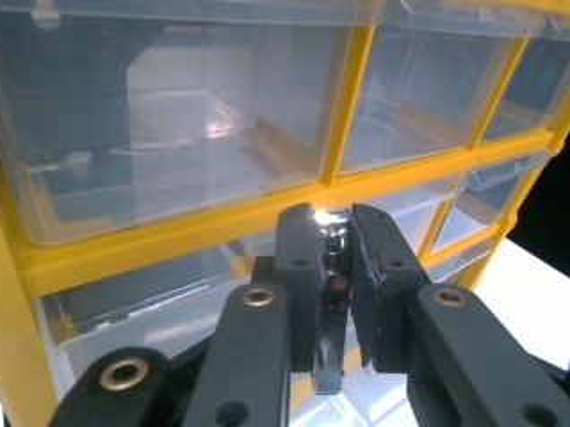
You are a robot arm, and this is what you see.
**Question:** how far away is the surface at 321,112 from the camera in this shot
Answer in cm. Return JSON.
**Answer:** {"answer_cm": 15.4}

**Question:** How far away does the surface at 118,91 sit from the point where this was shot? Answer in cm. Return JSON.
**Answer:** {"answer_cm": 10.7}

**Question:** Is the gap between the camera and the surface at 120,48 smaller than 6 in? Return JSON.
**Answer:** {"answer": true}

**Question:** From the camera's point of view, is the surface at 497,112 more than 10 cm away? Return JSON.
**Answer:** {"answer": true}

